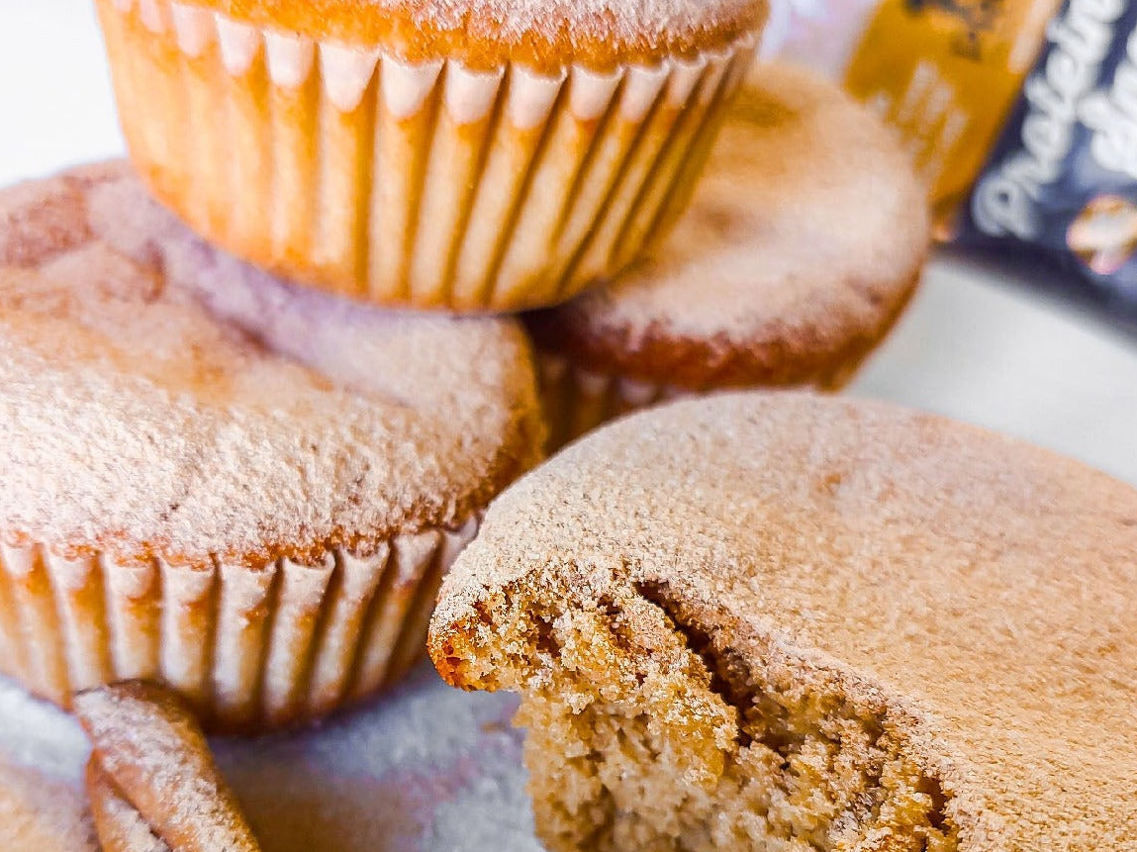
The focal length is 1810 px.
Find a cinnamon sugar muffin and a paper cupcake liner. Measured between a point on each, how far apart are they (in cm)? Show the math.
Cinnamon sugar muffin: at (172, 452), depth: about 17.2 cm
Paper cupcake liner: at (405, 155), depth: about 18.1 cm
Offset across the image: about 3.7 cm
Depth offset = 18.1 - 17.2 = 0.9 cm
Total distance = sqrt(offset across the image^2 + depth offset^2) = sqrt(3.7^2 + 0.9^2) = 3.8 cm
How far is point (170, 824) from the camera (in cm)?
16.9
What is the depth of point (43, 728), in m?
0.188
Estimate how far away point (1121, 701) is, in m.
0.162
